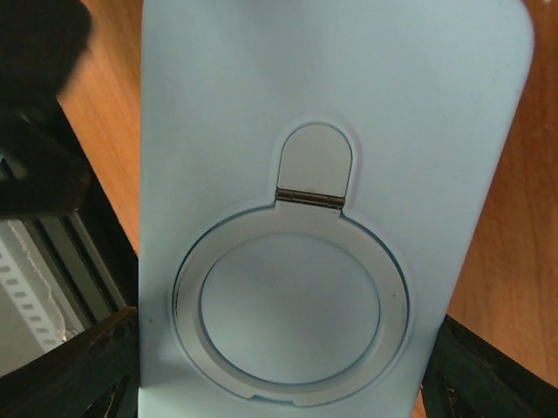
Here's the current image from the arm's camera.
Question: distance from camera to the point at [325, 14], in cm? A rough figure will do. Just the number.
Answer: 6

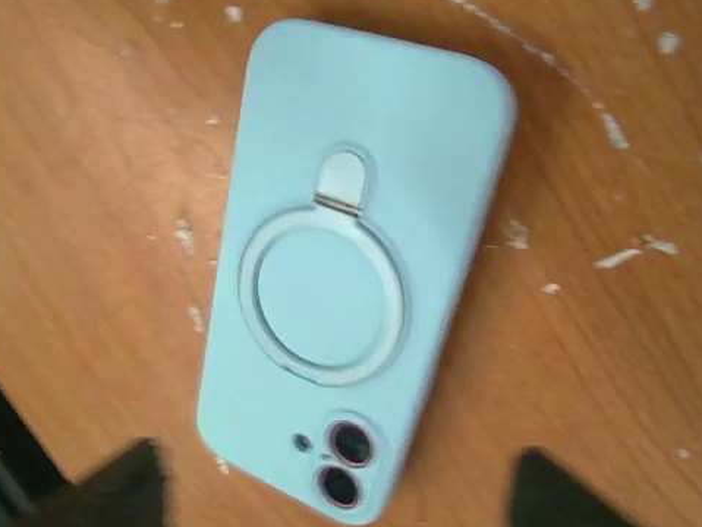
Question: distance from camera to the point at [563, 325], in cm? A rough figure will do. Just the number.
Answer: 17

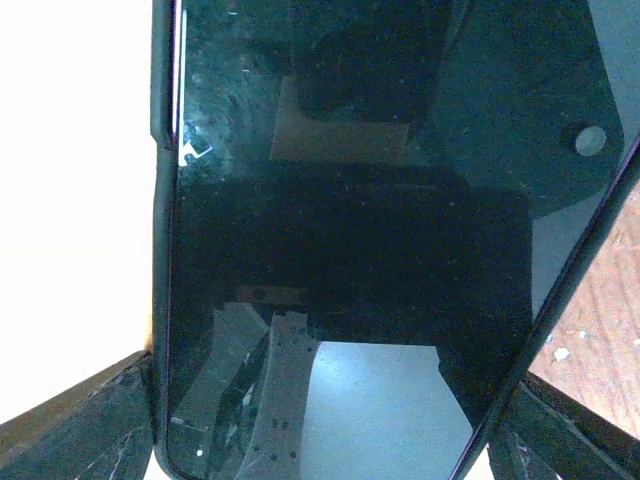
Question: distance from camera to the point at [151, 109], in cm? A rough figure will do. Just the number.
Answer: 6

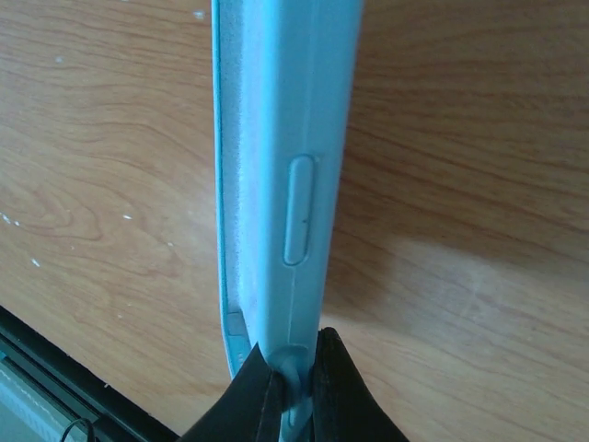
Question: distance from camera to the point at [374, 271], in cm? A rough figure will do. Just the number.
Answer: 13

